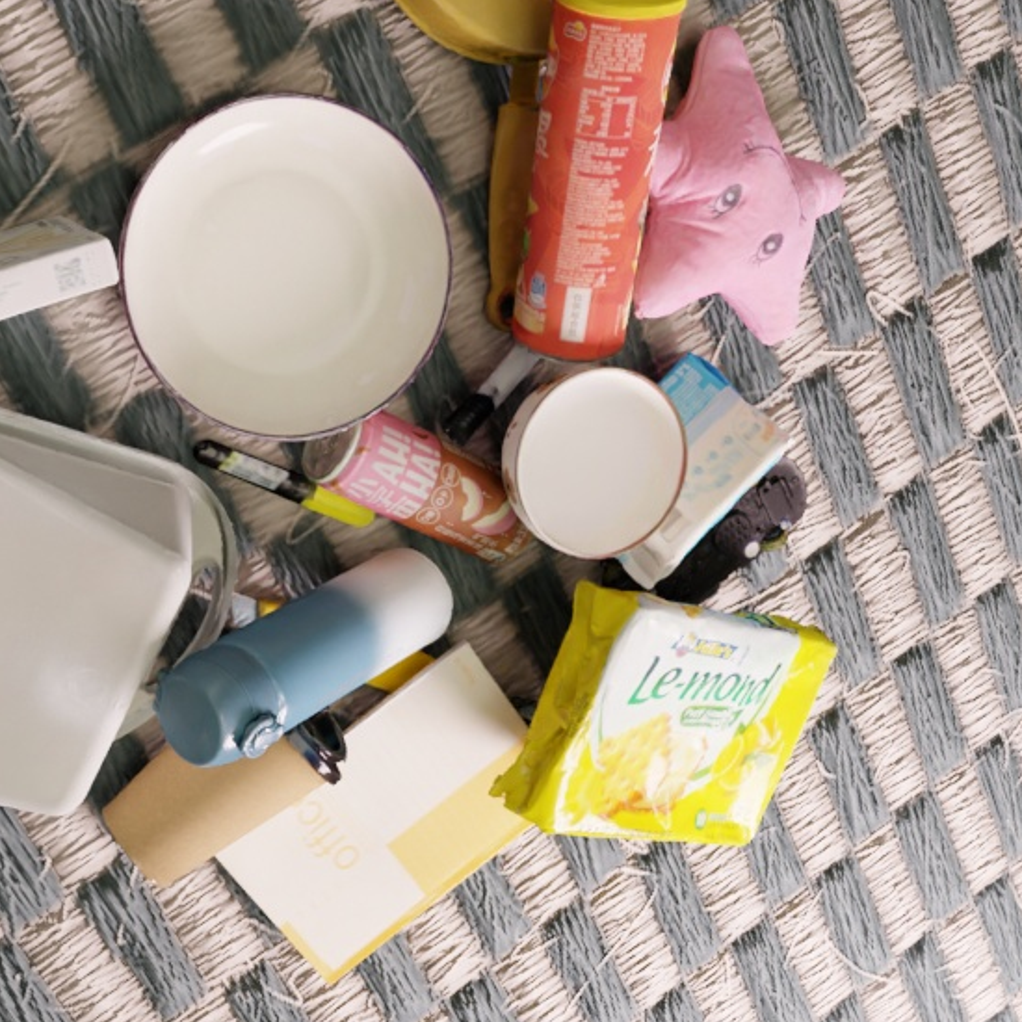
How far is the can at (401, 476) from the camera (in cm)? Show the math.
Opposite edges: (306, 442), (522, 550)
Real size across the view ≈ 14.6 cm
Size in pixels = sqrt((522 - 306)^2 + (550 - 442)^2) = 241 px
Focal length ≈ 1710 px
Distance from the camera = focal length * real size / size in pixels = 1710 * 14.6 / 241 = 103.6 cm
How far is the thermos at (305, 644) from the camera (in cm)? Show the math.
Opposite edges: (165, 739), (443, 574)
Real size across the view ≈ 18.4 cm
Size in pixels = sqrt((443 - 165)^2 + (739 - 574)^2) = 323 px
Distance from the camera = focal length * real size / size in pixels = 1710 * 18.4 / 323 = 97.4 cm
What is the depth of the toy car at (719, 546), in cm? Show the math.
Opposite edges: (602, 584), (799, 471)
Real size across the view ≈ 15.2 cm
Size in pixels = sqrt((799 - 602)^2 + (584 - 471)^2) = 227 px
Distance from the camera = focal length * real size / size in pixels = 1710 * 15.2 / 227 = 114.5 cm
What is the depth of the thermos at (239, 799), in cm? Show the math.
Opposite edges: (120, 847), (333, 716)
Real size across the view ≈ 15.0 cm
Size in pixels = sqrt((333 - 120)^2 + (847 - 716)^2) = 250 px
Distance from the camera = focal length * real size / size in pixels = 1710 * 15.0 / 250 = 102.6 cm
